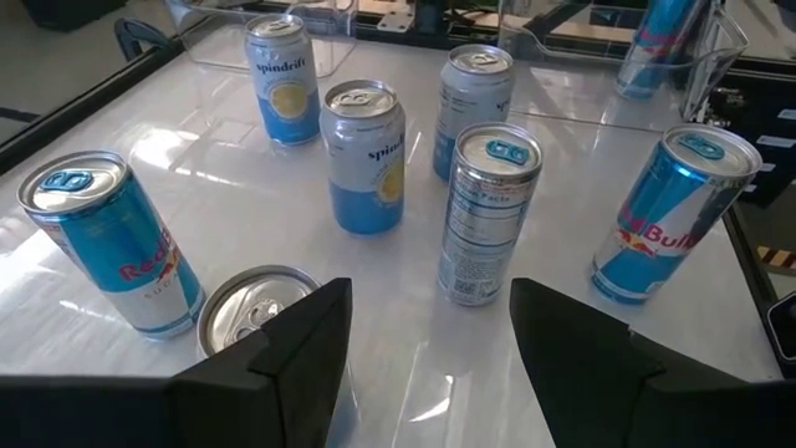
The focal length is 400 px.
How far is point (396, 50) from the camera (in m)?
0.639
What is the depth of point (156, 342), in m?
0.297
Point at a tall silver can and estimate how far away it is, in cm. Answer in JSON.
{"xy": [490, 214], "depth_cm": 24.6}
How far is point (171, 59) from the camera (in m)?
0.611
